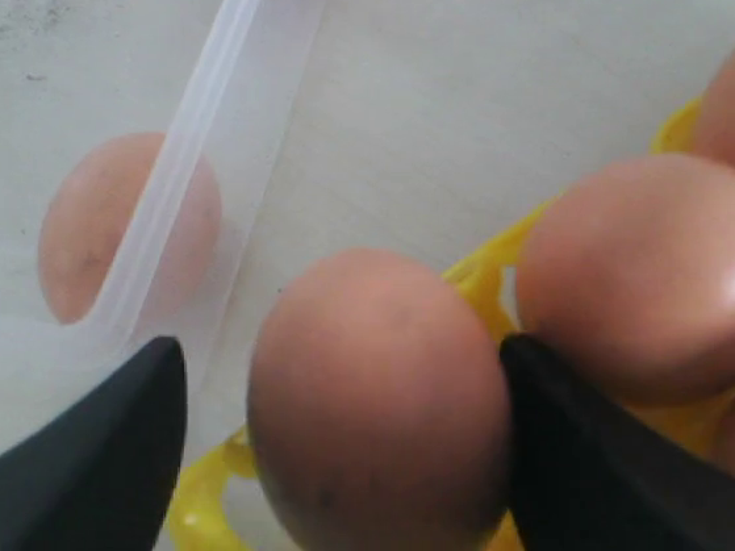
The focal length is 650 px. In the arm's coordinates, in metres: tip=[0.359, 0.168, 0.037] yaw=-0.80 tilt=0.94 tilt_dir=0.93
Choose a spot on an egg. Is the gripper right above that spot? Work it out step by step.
Egg: at (375, 395)
Going straight down, the gripper lands at: (343, 379)
Gap right in the picture ≈ 0.010 m
Gap up in the picture ≈ -0.011 m
Picture right, in the arm's axes = (cos(yaw), sin(yaw)) = (cos(-0.80), sin(-0.80)) = (0.697, -0.717)
Picture up, in the arm's axes = (-sin(yaw), cos(yaw)) = (0.717, 0.697)
Move = gap right × picture right + gap up × picture up = 0.010 × (0.697, -0.717) + (-0.011) × (0.717, 0.697) = (-0.001, -0.015) m
Goal = tip + move = (0.359, 0.168) + (-0.001, -0.015) = (0.358, 0.153) m
Distance to move = √((-0.001)² + (-0.015)²) = 0.015 m
Lined up (within 0.02 m)? 0.015 < 0.02, so yes
